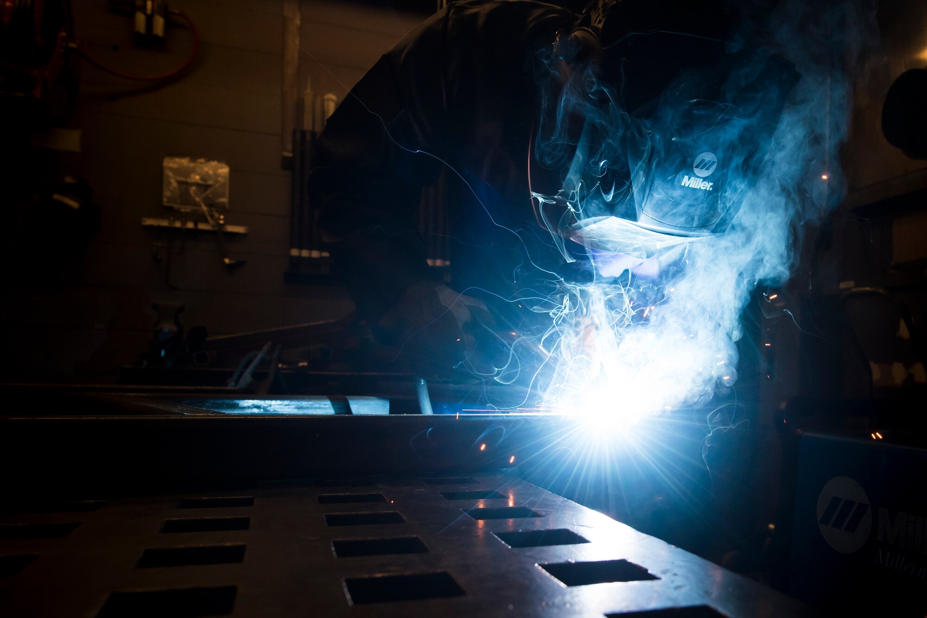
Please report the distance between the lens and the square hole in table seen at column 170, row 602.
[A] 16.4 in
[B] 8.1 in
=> [A]
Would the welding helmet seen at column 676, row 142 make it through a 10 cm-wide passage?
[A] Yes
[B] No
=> [B]
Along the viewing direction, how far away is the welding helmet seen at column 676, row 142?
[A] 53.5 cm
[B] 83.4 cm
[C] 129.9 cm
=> [B]
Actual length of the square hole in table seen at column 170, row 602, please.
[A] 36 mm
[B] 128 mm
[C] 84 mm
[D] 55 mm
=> [C]
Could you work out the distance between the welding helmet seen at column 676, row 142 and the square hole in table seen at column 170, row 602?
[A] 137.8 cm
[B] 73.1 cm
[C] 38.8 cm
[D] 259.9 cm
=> [B]
